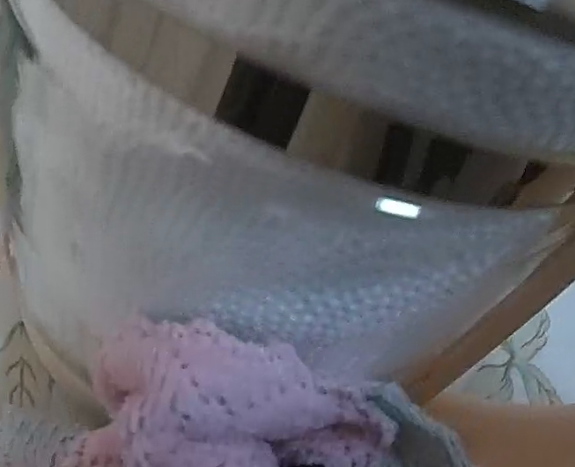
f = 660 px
[request] Find the depth of the spot at pixel 151,417.
[1] 4.5 inches [2] 2.6 inches
[reply] [1] 4.5 inches
[request] Find the depth of the spot at pixel 210,462.
[1] 4.5 inches [2] 2.3 inches
[reply] [1] 4.5 inches
[request] Find the depth of the spot at pixel 451,17.
[1] 6.5 inches [2] 4.3 inches [3] 2.8 inches
[reply] [3] 2.8 inches
[request] Find the depth of the spot at pixel 149,429.
[1] 4.5 inches [2] 2.2 inches
[reply] [1] 4.5 inches
[request] Find the depth of the spot at pixel 363,401.
[1] 3.0 inches [2] 5.2 inches
[reply] [2] 5.2 inches
[request] Find the depth of the spot at pixel 480,374.
[1] 4.5 inches [2] 9.7 inches [3] 2.1 inches
[reply] [2] 9.7 inches
